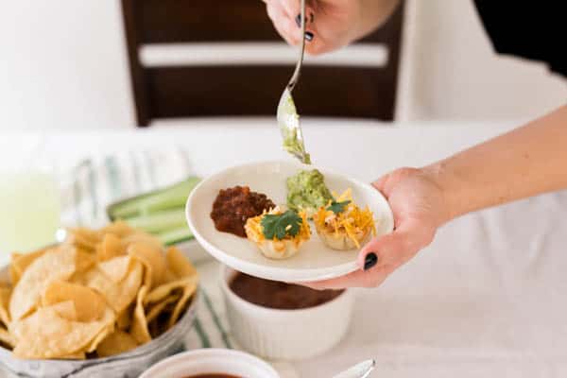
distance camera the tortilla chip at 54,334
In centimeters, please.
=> 78.3 centimeters
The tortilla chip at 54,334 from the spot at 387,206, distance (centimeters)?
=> 28.6 centimeters
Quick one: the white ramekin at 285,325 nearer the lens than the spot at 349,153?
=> Yep
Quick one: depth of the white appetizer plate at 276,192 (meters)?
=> 0.877 meters
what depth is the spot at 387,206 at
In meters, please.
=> 0.851 meters
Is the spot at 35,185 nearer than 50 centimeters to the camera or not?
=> Nope
